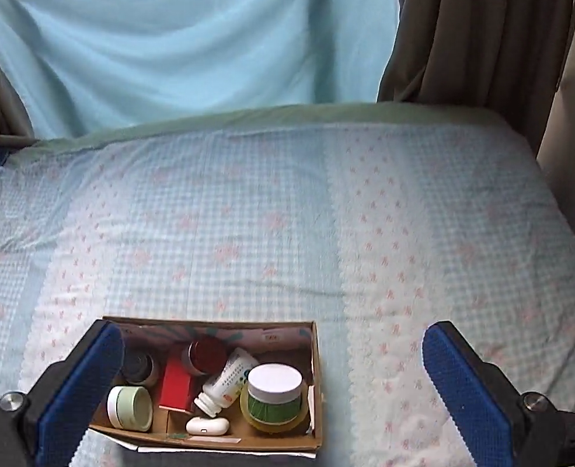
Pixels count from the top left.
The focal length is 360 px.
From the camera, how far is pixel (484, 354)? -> 48.0 cm.
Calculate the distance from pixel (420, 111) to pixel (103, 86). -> 97.5 cm.
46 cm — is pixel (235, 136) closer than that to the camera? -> No.
